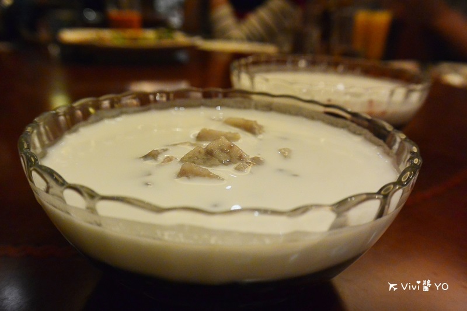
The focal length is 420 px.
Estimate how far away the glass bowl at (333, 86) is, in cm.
30.7
